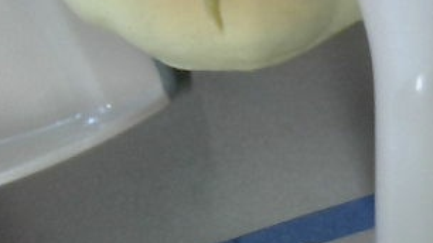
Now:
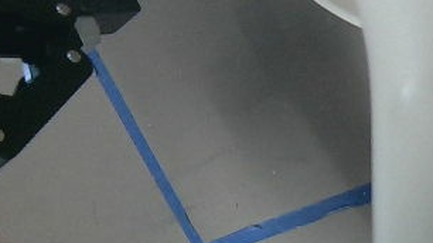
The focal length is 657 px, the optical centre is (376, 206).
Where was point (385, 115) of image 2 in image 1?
moved
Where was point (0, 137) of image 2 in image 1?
moved
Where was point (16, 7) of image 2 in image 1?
moved
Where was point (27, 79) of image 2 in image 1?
moved
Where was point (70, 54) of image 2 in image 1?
moved
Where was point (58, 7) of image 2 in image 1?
moved
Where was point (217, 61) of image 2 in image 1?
out of view
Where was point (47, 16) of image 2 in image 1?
moved
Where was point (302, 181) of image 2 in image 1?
out of view
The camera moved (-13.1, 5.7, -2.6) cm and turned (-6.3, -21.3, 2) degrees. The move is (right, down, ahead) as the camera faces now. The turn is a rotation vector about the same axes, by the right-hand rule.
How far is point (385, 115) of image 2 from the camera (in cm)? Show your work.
Match in image 1: it moved, so can't triangulate
Depth by eye ≈ 12.4 cm
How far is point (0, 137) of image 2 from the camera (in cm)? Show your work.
Match in image 1: it moved, so can't triangulate
Depth by eye ≈ 19.4 cm
